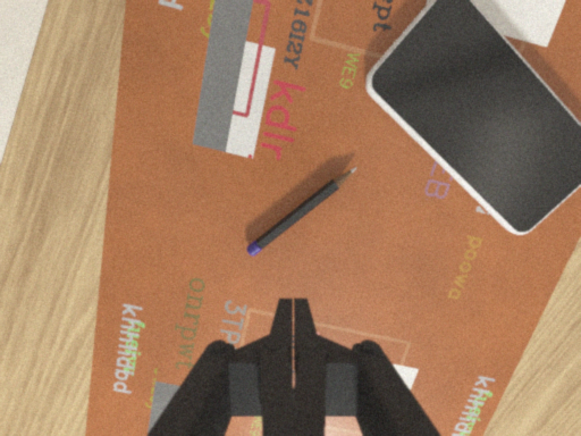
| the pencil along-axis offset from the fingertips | 9.0 centimetres |
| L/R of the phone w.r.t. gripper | Right |
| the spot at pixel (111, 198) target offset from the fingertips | 11.6 centimetres left, 3.0 centimetres up and 9.6 centimetres forward |
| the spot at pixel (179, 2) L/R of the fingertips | Left |
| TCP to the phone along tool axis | 8.7 centimetres |
